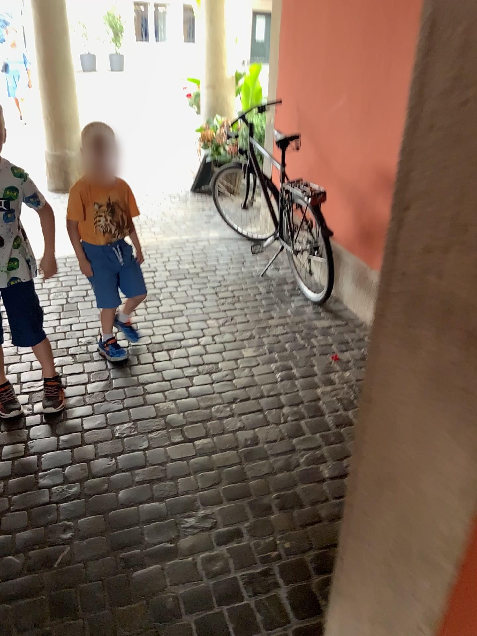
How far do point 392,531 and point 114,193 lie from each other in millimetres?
2107

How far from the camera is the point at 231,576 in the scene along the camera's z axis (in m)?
1.64

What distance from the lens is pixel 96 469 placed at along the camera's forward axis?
202 centimetres

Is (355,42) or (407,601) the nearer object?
(407,601)

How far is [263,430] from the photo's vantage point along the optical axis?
2.27m

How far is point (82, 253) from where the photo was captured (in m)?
2.50

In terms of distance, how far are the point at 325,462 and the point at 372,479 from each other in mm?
1509

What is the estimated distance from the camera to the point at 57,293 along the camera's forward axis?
11.3 ft

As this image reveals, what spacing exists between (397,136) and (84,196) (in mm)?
1575

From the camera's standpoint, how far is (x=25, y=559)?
167 centimetres

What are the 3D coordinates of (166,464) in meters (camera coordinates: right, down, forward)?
(-0.28, 0.60, 2.07)

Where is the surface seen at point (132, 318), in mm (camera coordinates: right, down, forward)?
(-598, 39, 2979)

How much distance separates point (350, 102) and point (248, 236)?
5.03 ft

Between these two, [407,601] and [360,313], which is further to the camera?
[360,313]

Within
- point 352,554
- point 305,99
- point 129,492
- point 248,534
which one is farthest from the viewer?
point 305,99

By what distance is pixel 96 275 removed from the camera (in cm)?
252

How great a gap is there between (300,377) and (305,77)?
2.13 metres

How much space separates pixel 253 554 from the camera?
5.64ft

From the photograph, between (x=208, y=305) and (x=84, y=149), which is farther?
(x=208, y=305)

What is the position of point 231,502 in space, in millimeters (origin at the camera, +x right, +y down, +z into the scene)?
(-23, 692, 1914)

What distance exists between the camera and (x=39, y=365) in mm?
2400

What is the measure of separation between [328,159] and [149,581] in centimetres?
269

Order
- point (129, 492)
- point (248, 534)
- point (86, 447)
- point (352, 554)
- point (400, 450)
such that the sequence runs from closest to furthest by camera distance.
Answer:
point (400, 450), point (352, 554), point (248, 534), point (129, 492), point (86, 447)
